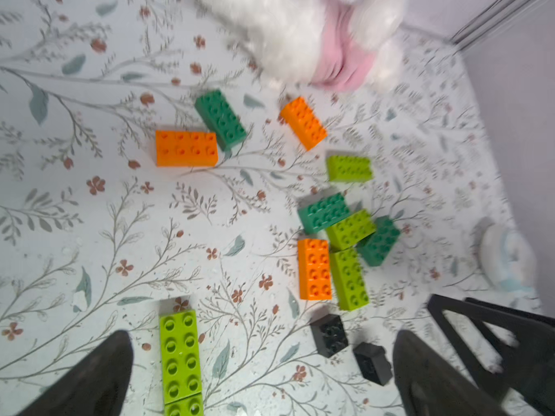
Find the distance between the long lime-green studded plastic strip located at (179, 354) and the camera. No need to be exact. ~24 centimeters
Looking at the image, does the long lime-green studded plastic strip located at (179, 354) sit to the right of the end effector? no
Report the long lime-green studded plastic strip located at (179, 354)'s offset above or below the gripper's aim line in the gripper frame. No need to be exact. down by 14 centimeters
